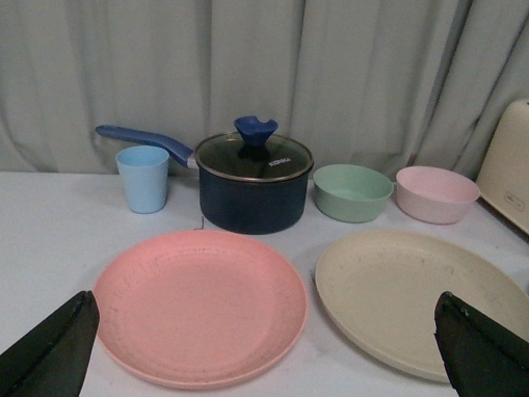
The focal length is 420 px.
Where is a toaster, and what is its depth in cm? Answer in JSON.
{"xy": [514, 180], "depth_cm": 59.6}
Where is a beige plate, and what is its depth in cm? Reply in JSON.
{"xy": [380, 280], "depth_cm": 49.4}
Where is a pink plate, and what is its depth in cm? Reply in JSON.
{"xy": [203, 308], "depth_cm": 45.3}
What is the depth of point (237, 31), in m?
0.572
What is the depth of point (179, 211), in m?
0.632
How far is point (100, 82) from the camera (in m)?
0.626
